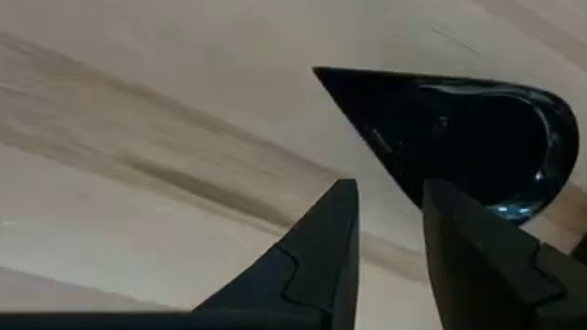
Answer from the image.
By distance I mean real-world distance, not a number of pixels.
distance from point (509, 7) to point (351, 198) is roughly 7 cm
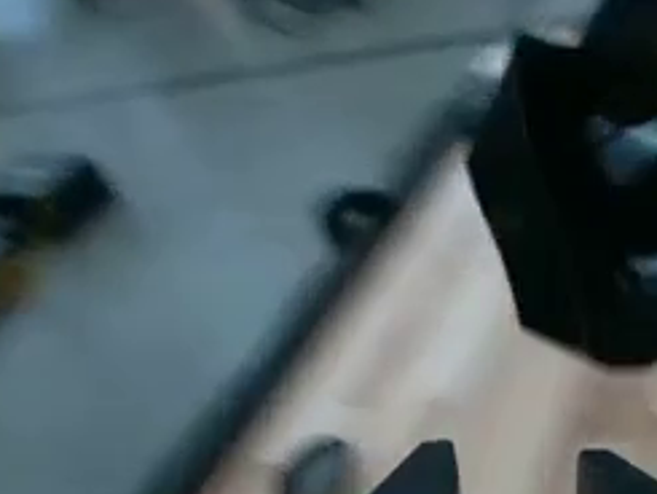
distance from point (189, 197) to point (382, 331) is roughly 275 cm
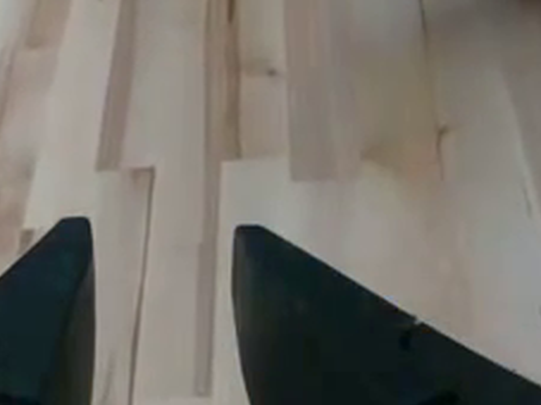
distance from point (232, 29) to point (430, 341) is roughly 52 cm
